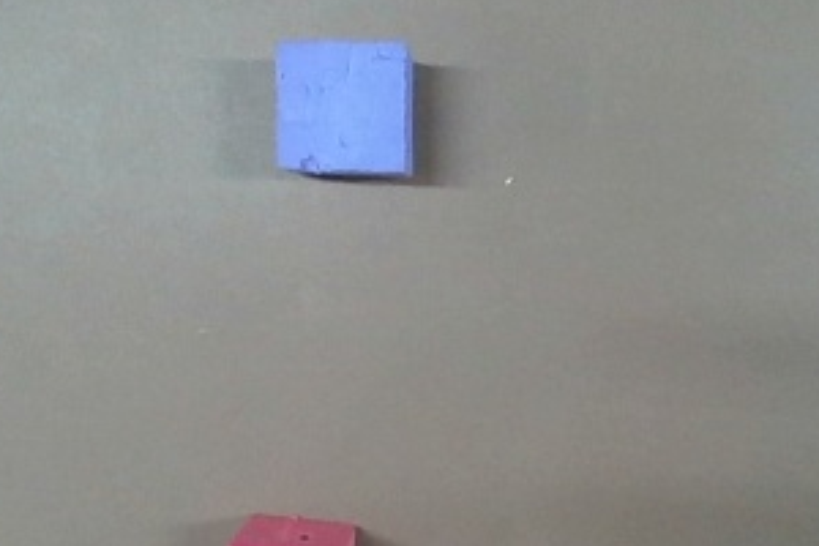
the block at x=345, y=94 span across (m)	0.06
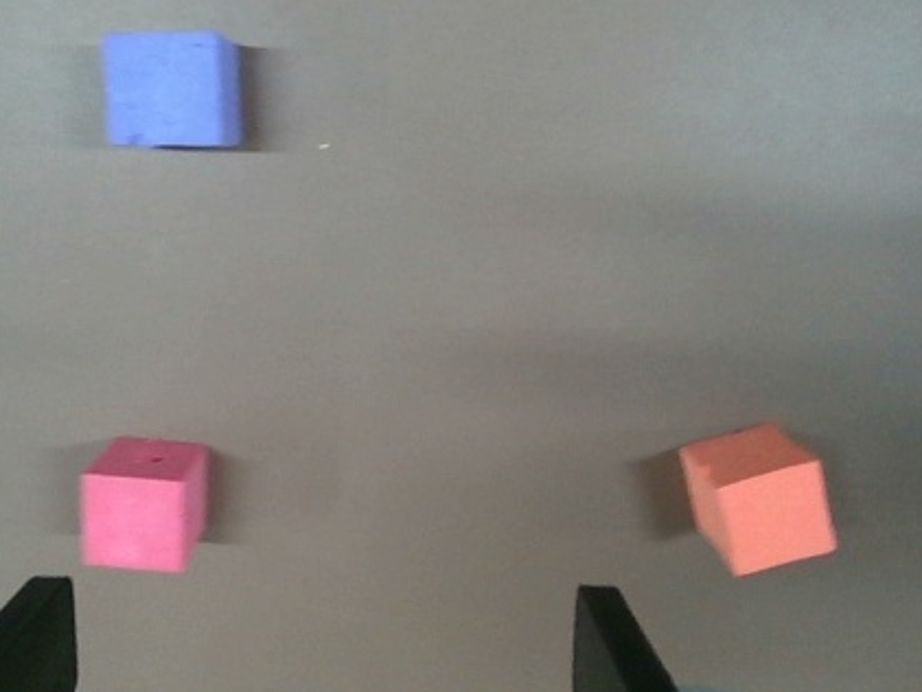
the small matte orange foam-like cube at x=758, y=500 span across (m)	0.08
